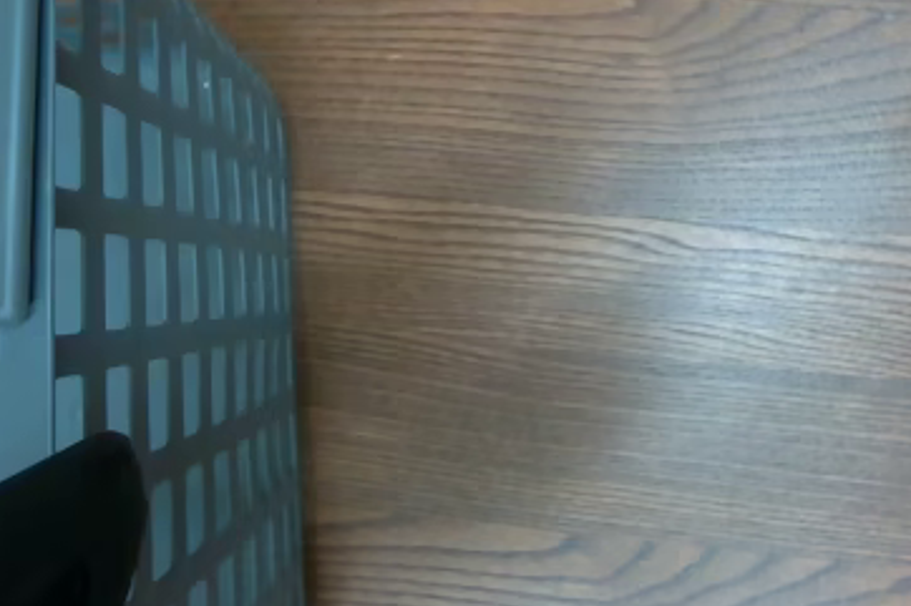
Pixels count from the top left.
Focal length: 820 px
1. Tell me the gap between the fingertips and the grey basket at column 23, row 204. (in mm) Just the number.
133
